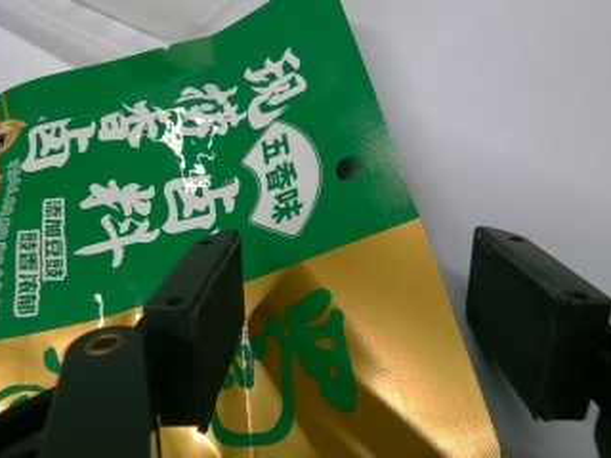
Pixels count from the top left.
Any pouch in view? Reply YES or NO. YES
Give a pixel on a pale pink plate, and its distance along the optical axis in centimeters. I can't spot any pale pink plate.
